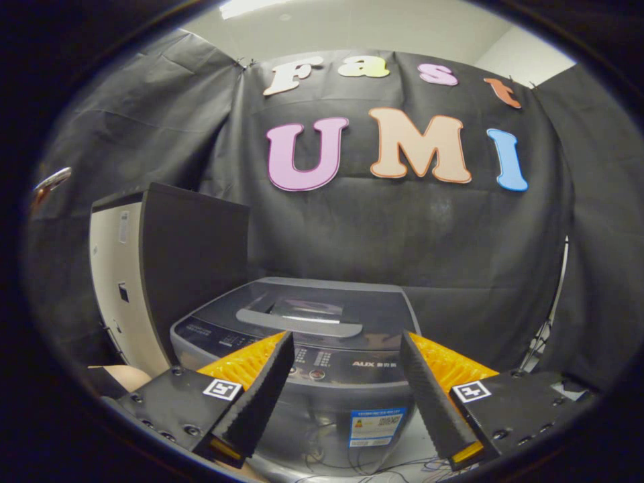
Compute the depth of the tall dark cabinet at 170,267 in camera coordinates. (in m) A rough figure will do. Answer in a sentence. The tall dark cabinet at 170,267 lies at roughly 0.28 meters from the camera.
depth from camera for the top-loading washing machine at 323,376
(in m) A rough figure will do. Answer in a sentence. The top-loading washing machine at 323,376 lies at roughly 0.18 meters from the camera.
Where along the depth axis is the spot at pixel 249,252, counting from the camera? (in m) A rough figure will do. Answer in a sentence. Along the camera's viewing axis, the spot at pixel 249,252 is 0.80 meters out.
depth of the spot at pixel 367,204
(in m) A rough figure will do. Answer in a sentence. The spot at pixel 367,204 lies at roughly 0.65 meters from the camera.
